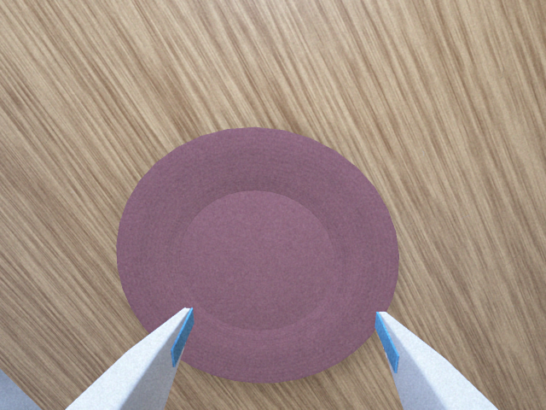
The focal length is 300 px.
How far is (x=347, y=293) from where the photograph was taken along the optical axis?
259mm

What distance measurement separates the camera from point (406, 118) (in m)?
0.22

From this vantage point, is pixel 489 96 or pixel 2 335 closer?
pixel 489 96

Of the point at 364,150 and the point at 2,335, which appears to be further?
the point at 2,335

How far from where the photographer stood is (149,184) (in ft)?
0.76

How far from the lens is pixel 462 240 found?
0.822 ft

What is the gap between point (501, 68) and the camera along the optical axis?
0.21 metres

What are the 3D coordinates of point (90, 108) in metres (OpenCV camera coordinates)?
(-0.143, -0.076, 0.232)

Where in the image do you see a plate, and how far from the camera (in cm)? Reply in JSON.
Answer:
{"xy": [258, 253], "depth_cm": 25.7}

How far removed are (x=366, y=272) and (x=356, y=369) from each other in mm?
115

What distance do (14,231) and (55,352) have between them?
0.13 metres

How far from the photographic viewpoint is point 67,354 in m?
0.30

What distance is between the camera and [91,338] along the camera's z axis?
0.29 metres

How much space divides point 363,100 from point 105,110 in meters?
0.20

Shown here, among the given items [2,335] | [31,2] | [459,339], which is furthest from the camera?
[2,335]

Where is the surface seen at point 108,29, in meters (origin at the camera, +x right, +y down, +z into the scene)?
(-0.119, -0.127, 0.215)

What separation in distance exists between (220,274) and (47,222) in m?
0.16

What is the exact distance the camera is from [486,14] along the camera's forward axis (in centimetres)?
20.3
